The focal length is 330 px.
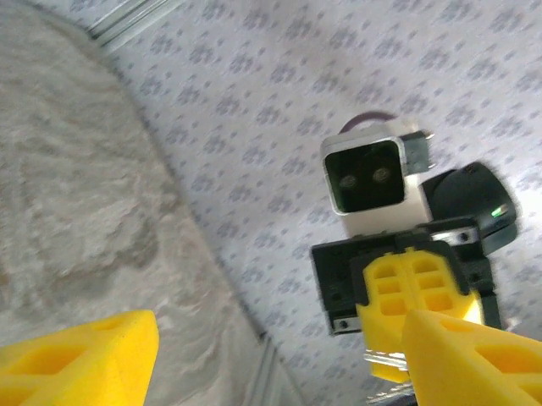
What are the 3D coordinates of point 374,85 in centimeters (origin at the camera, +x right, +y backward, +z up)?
(19.3, -64.0, 23.0)

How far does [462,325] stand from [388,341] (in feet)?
0.21

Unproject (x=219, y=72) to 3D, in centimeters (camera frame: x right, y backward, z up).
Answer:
(-11.3, -67.8, 26.9)

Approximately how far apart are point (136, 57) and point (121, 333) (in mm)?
755

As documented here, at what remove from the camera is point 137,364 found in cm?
8.2

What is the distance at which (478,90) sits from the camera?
2.022 feet

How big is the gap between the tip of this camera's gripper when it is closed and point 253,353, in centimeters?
62.5

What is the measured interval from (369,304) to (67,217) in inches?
14.90

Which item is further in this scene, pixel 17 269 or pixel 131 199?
pixel 131 199

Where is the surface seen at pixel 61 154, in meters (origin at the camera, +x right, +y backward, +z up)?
(-0.278, -0.428, 0.064)

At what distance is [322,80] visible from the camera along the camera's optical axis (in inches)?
25.66

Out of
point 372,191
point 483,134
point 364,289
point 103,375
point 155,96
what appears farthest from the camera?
point 155,96

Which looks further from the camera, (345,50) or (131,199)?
(345,50)

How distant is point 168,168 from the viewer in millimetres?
729

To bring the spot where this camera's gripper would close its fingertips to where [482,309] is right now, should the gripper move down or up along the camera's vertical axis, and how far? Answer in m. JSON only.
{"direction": "down", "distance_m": 0.025}

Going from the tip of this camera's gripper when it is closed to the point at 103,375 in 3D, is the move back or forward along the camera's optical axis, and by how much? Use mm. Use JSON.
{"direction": "back", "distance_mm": 26}

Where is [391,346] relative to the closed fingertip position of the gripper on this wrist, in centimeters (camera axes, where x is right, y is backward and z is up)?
(4.6, -4.0, -2.3)

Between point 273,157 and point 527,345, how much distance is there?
64.0cm

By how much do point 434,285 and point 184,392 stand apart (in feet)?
1.33

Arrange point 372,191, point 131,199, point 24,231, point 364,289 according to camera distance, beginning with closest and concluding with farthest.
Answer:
1. point 364,289
2. point 372,191
3. point 24,231
4. point 131,199

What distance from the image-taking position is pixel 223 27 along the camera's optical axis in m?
0.66

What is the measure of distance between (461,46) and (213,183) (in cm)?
55.0

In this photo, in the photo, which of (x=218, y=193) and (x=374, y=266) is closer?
(x=374, y=266)

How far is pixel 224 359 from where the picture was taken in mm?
558

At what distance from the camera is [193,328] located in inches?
20.41

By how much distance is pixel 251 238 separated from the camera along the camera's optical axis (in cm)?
73.1

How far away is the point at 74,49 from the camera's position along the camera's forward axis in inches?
22.06
